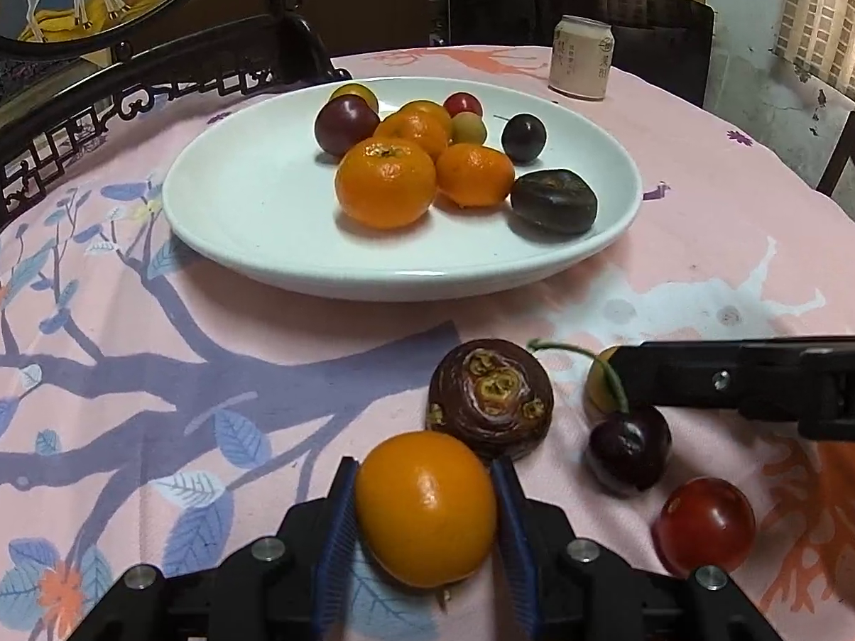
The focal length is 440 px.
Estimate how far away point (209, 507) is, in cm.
11.8
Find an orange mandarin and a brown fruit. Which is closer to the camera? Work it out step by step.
Orange mandarin: pixel (425, 517), depth ≈ 9.6 cm
Brown fruit: pixel (490, 398), depth ≈ 12.6 cm
Comparison: 9.6 < 12.6
Closer: orange mandarin
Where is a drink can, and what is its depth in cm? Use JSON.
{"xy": [581, 57], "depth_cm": 34.8}
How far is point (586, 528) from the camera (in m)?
0.117
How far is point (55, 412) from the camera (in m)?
0.137
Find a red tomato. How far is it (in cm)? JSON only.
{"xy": [705, 526], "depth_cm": 9.4}
